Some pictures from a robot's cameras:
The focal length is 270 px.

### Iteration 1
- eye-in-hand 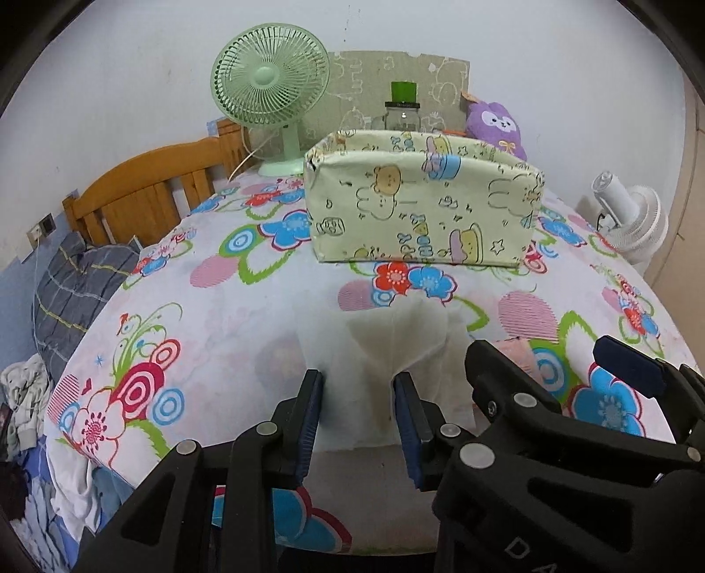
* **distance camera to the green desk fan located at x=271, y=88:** 12.7 inches
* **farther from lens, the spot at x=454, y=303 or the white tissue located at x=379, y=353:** the spot at x=454, y=303

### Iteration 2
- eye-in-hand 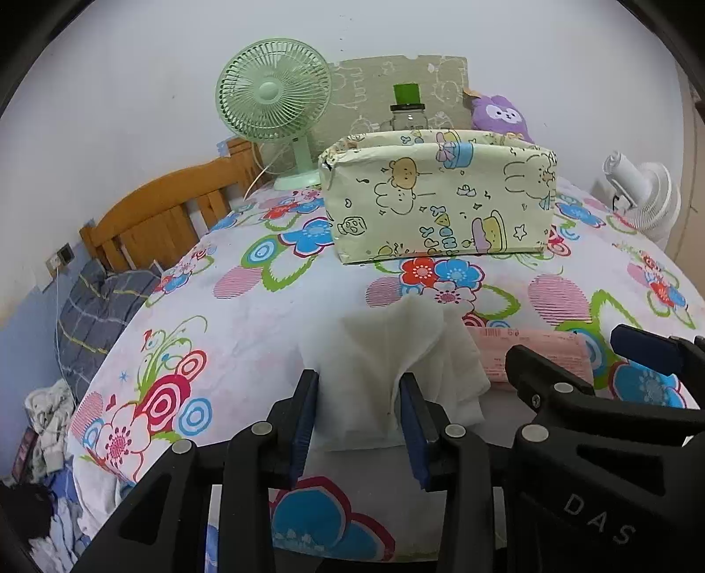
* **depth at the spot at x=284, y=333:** 7.2 inches

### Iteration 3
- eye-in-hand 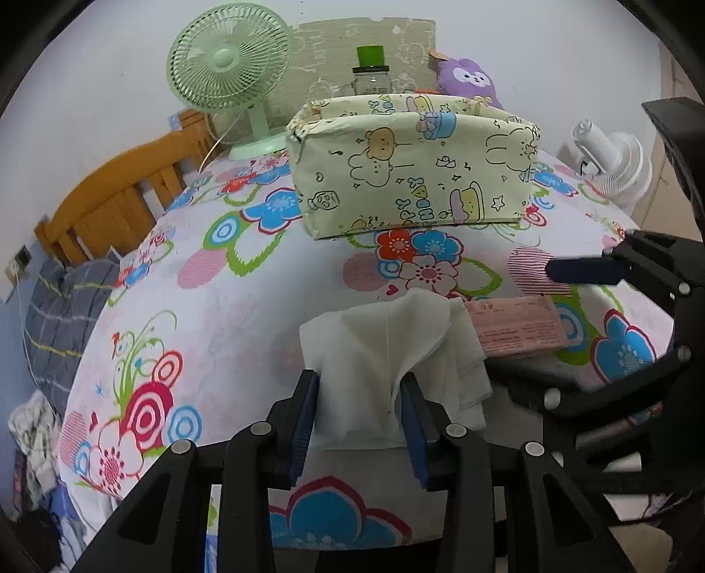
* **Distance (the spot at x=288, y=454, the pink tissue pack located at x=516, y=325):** 5.3 inches
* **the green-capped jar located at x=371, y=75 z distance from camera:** 14.2 inches
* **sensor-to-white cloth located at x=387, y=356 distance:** 4.6 inches

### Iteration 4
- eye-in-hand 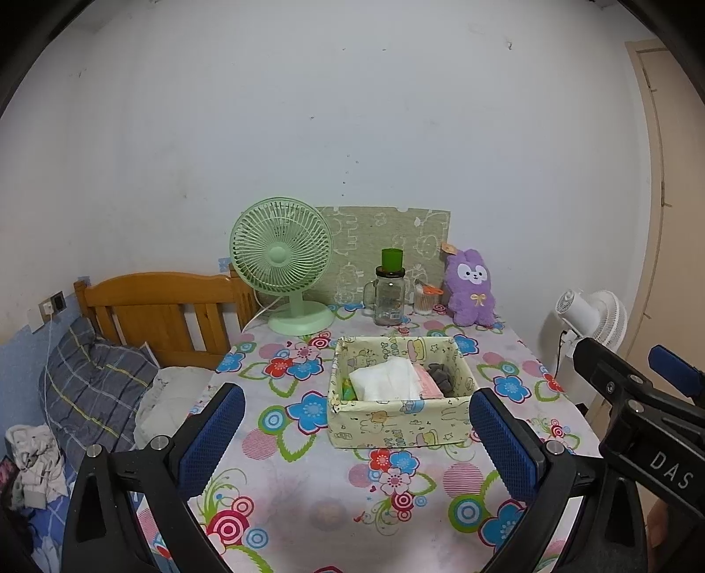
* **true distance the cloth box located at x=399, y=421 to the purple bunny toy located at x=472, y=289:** 18.3 inches
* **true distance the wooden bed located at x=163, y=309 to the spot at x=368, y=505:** 34.5 inches
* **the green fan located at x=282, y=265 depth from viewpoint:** 20.4 inches
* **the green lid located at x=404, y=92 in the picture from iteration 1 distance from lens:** 15.6 inches
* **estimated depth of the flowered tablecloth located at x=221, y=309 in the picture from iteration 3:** 7.1 inches
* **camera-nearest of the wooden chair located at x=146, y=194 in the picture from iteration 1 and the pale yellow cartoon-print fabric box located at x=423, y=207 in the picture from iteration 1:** the pale yellow cartoon-print fabric box
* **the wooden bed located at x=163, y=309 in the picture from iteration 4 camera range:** 30.2 inches
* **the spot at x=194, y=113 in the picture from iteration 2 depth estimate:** 19.8 inches
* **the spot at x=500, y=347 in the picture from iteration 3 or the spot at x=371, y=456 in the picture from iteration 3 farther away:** the spot at x=500, y=347 in the picture from iteration 3
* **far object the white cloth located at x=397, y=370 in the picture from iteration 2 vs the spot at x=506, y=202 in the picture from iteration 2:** the spot at x=506, y=202 in the picture from iteration 2
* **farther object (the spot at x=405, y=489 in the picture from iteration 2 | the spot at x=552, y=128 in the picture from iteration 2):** the spot at x=552, y=128 in the picture from iteration 2
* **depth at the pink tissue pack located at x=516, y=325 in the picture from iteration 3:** 5.4 inches
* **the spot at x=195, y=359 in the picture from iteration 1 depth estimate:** 6.4 inches
